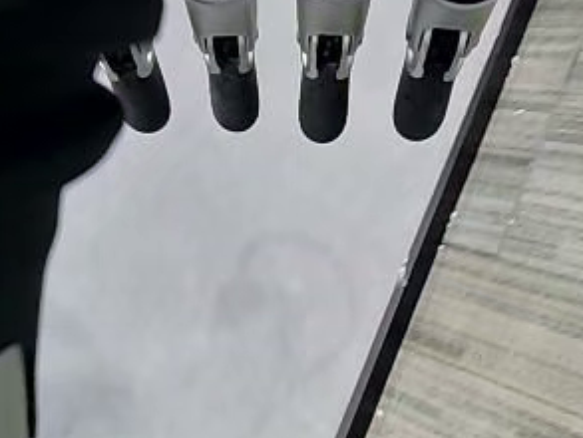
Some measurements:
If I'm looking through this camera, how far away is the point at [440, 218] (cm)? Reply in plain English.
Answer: About 78.2 centimeters from the camera.
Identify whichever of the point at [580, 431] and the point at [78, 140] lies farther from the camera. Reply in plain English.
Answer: The point at [580, 431] is the farther one.
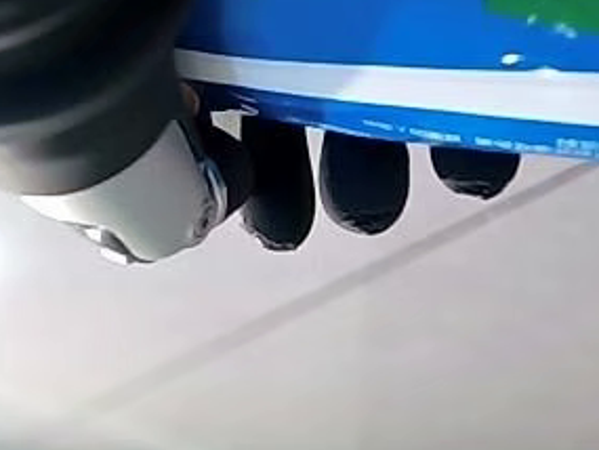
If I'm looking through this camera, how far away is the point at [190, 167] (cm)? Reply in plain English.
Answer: About 12.5 centimeters from the camera.
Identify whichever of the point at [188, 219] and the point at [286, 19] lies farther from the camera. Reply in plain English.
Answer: The point at [188, 219] is the farther one.
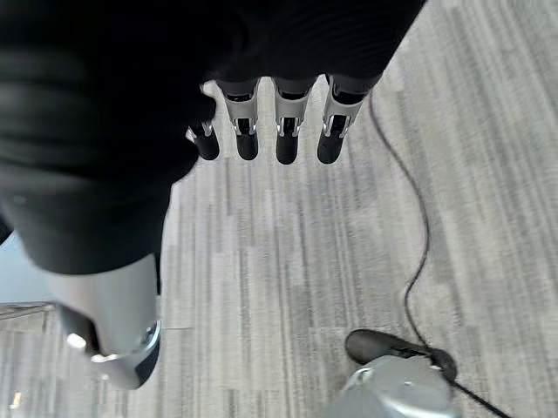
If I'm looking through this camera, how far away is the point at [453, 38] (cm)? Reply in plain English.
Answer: About 64.9 centimeters from the camera.
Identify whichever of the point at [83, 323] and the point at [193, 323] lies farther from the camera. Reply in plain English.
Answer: The point at [193, 323] is the farther one.
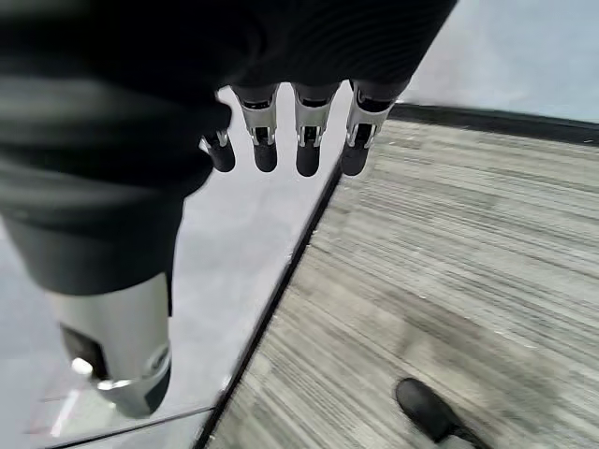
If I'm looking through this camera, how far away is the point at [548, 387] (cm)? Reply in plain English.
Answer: About 49.0 centimeters from the camera.
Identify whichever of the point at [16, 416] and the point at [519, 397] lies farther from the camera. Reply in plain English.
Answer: The point at [519, 397] is the farther one.
